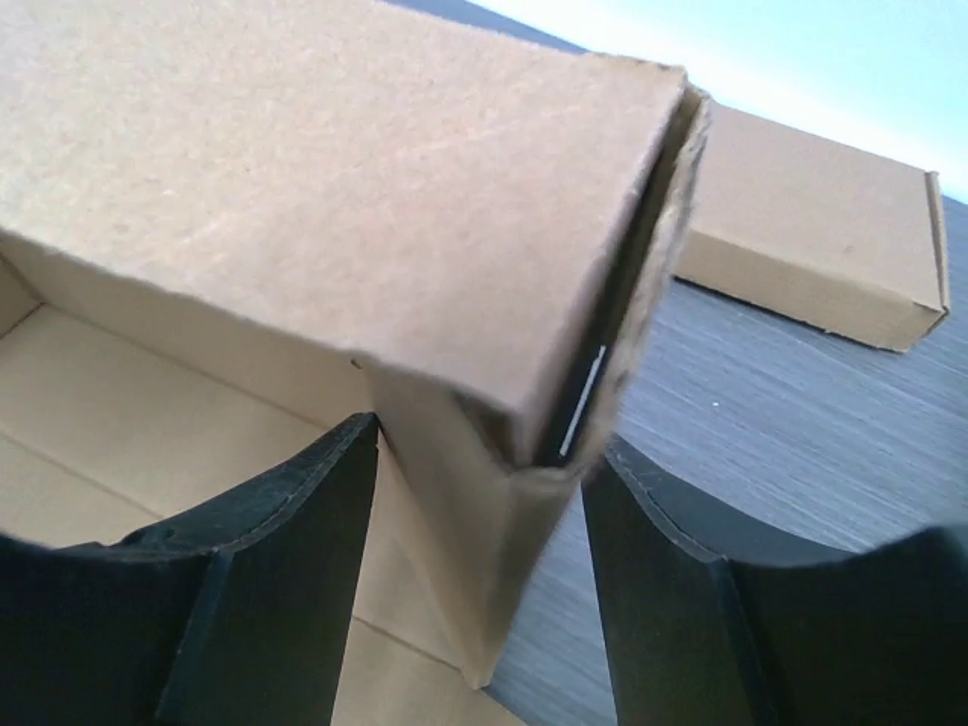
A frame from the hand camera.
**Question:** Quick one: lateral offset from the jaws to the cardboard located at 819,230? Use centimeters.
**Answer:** 18.4 centimetres right.

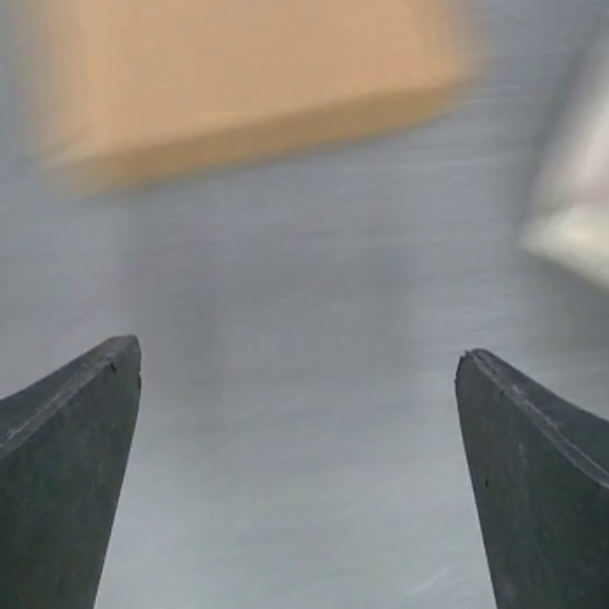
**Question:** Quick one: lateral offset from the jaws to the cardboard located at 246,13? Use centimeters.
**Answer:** 2.7 centimetres left.

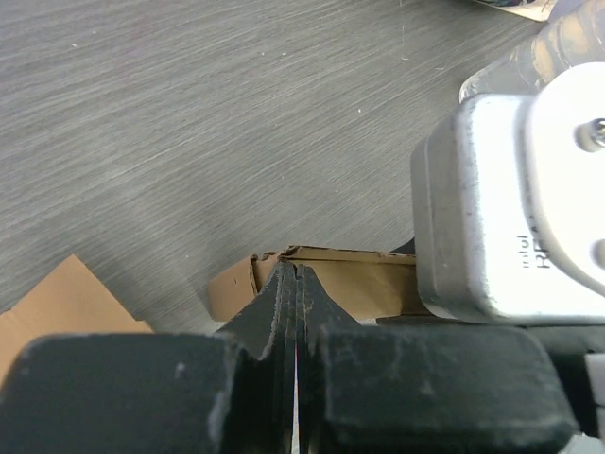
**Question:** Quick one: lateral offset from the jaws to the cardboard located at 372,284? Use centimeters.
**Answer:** 3.8 centimetres right.

